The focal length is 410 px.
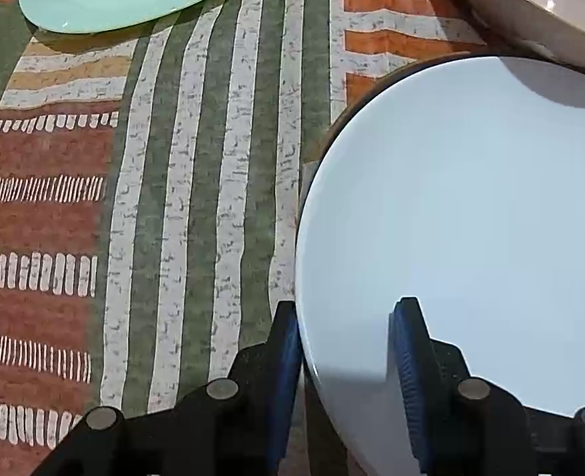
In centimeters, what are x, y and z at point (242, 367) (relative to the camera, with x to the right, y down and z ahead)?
(-1.2, 3.0, 9.3)

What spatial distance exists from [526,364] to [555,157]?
0.09m

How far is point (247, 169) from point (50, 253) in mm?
96

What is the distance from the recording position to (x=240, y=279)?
15.4 cm

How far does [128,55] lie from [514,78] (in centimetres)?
18.6

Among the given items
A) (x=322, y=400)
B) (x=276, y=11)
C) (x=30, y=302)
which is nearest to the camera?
(x=322, y=400)

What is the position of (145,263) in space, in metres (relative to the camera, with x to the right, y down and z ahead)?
(-0.060, 0.011, 0.158)

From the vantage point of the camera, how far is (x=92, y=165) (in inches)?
6.64

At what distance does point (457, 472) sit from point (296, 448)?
7.8cm

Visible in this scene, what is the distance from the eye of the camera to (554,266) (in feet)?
0.43

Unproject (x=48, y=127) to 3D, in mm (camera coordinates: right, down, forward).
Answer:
(-125, -51, 174)

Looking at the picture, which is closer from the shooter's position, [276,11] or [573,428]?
[573,428]

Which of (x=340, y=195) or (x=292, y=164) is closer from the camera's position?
(x=340, y=195)

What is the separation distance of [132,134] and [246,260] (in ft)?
0.26

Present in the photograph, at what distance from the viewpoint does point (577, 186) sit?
0.457ft

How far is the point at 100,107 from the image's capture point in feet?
0.58

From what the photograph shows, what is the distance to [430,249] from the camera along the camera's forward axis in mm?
133

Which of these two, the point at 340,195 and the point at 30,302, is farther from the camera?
the point at 30,302

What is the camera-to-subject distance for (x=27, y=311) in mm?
151

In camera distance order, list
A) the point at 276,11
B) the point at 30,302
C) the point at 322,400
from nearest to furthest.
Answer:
the point at 322,400, the point at 30,302, the point at 276,11

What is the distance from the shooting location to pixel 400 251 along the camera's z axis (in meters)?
0.13

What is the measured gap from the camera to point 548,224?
0.449 feet

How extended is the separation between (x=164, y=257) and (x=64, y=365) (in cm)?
6.5
